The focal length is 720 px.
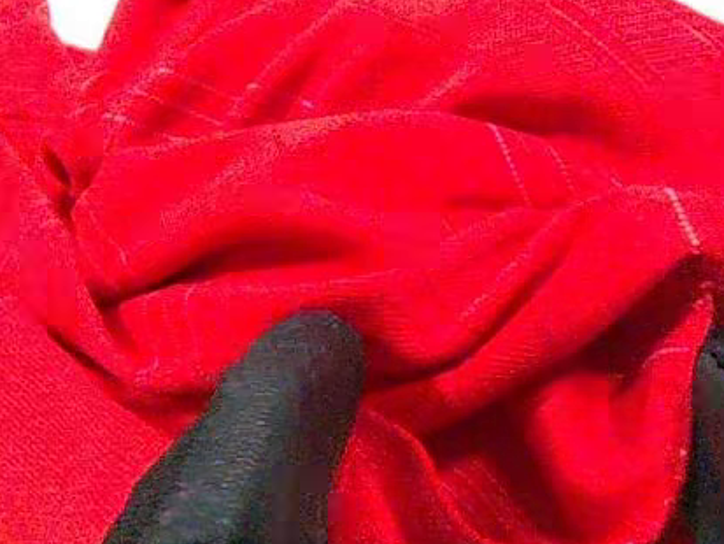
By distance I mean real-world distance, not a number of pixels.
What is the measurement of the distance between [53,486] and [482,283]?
2.97 inches

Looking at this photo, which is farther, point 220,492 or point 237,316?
point 237,316

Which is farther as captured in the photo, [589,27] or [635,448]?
[589,27]

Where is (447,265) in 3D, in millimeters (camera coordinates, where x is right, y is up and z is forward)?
(12, 1, 99)

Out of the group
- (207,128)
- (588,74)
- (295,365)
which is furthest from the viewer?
(207,128)

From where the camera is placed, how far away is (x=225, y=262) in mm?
119

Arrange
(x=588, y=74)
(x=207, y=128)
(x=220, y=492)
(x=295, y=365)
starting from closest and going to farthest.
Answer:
(x=220, y=492) → (x=295, y=365) → (x=588, y=74) → (x=207, y=128)

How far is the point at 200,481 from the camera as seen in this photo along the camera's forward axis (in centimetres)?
6.4

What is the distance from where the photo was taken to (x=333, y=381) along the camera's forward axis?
3.48 inches

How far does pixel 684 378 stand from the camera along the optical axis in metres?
0.08

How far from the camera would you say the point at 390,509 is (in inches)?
4.01

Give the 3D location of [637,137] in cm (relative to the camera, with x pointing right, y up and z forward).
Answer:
(4.3, 2.1, 10.8)

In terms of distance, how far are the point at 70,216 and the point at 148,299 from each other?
0.03 meters

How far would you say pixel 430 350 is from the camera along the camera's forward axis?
3.89 inches

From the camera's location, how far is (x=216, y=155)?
12.2 centimetres

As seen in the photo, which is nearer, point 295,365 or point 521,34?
point 295,365

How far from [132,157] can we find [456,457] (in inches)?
3.03

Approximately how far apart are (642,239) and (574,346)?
1.6cm

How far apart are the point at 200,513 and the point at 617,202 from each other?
2.36 inches

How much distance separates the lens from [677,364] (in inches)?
3.07

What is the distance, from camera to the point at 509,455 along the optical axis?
0.315ft

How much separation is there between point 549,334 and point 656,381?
0.01 m

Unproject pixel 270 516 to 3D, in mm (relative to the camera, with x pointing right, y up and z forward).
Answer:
(-8, -22, 65)
